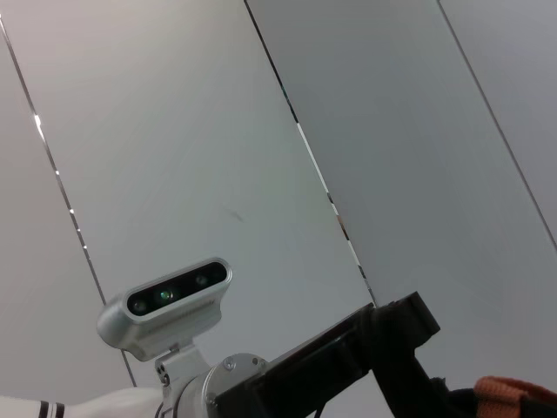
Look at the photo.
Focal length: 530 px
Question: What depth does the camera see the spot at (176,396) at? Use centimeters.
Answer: The camera is 34.6 centimeters from the spot at (176,396).

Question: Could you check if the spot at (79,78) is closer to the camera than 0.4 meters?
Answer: no

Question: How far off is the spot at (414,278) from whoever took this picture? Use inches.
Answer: 33.4 inches.

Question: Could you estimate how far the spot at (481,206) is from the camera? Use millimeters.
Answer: The spot at (481,206) sits about 718 millimeters away.

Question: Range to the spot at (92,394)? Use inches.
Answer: Close to 31.3 inches.

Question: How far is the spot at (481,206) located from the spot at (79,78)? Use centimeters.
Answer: Around 66.4 centimeters, point to point.

